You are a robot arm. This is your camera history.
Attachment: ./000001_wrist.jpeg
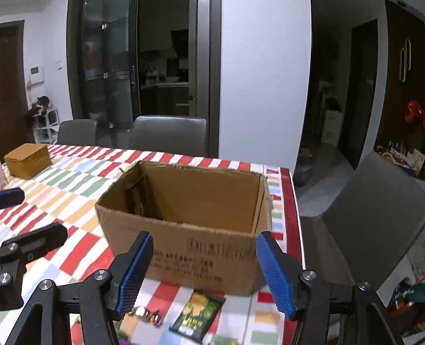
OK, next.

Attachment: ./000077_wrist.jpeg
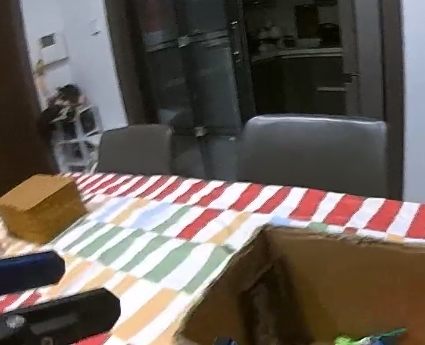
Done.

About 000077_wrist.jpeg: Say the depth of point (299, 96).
357.1 cm.
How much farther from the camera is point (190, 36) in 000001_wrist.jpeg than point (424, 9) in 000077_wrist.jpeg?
37.4 cm.
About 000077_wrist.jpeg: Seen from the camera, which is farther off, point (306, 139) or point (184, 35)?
Point (184, 35).
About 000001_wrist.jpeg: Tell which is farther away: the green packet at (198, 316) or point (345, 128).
Point (345, 128).
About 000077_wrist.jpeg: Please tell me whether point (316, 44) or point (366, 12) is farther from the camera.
Point (316, 44).
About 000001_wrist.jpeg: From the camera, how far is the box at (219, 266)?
24.2 cm.
